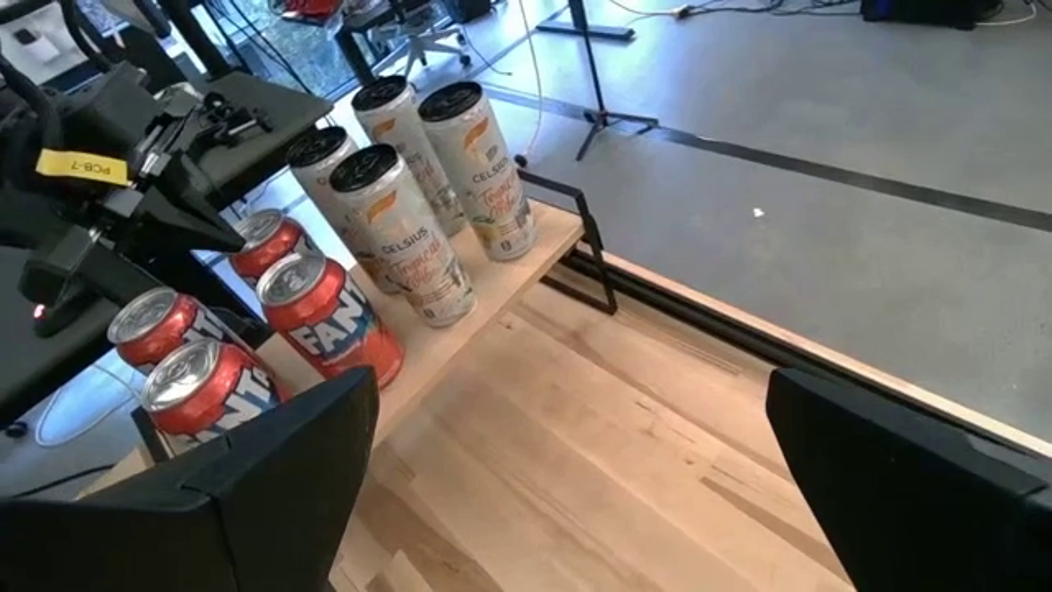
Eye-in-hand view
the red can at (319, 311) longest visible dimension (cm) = 12.6
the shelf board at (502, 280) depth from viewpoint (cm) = 49.4
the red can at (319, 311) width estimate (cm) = 6.2
